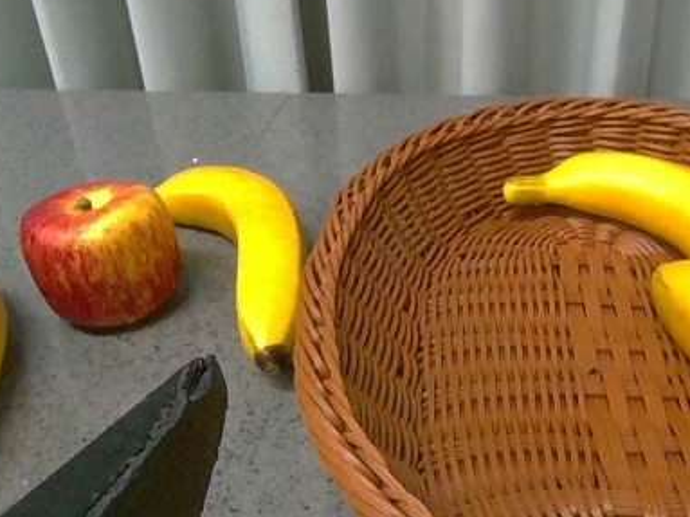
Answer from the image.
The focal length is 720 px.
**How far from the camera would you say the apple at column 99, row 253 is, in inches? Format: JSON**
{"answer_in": 13.6}

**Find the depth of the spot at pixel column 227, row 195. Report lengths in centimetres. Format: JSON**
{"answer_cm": 41.2}

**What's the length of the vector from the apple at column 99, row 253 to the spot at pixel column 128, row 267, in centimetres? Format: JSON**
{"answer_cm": 1.5}

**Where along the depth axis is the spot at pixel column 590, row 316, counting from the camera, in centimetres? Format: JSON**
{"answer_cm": 33.6}

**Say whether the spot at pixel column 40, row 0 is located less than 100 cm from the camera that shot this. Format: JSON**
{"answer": true}

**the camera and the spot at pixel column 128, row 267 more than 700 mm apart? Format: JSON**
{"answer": false}

